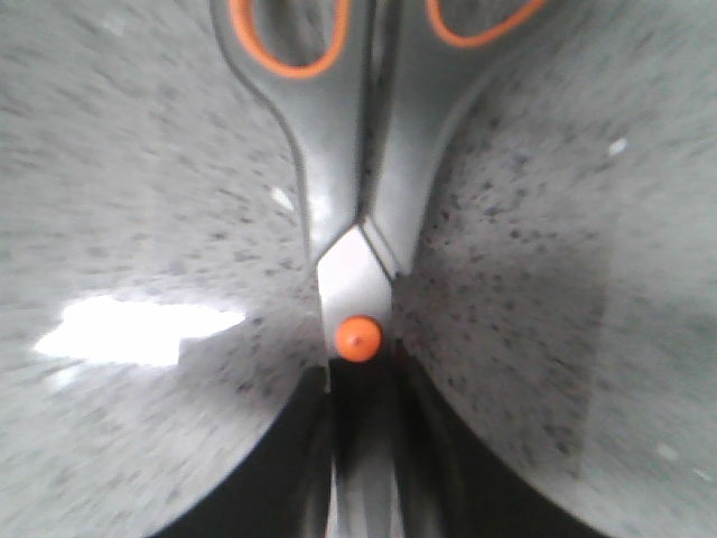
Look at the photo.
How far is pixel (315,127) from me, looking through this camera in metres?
0.111 meters
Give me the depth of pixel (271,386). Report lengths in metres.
0.153 meters
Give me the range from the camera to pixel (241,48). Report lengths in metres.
0.106 meters
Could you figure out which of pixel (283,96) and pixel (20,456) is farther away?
Pixel (20,456)
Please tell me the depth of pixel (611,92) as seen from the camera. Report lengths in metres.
0.147 meters
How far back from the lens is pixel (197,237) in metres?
0.148 meters
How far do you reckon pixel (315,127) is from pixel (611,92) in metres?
0.085 meters
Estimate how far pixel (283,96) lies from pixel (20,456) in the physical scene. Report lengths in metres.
0.125 meters
